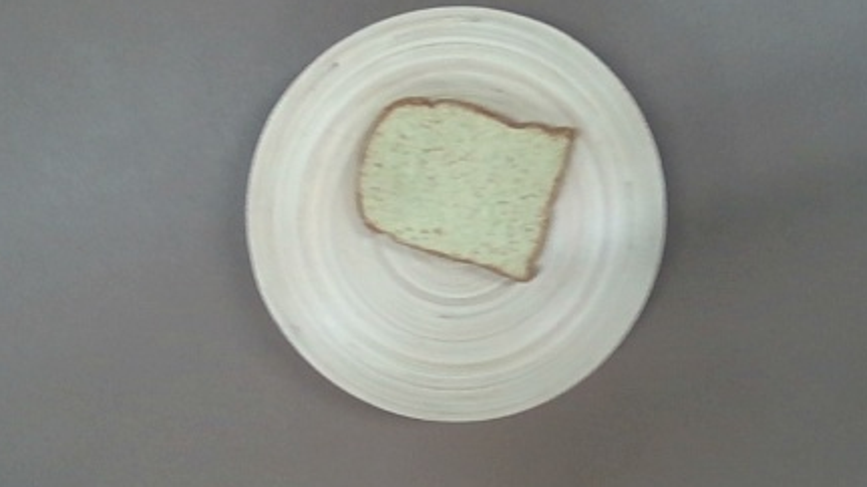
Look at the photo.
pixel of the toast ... [465, 188]
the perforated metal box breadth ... Perforated metal box not visible.
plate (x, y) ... [328, 282]
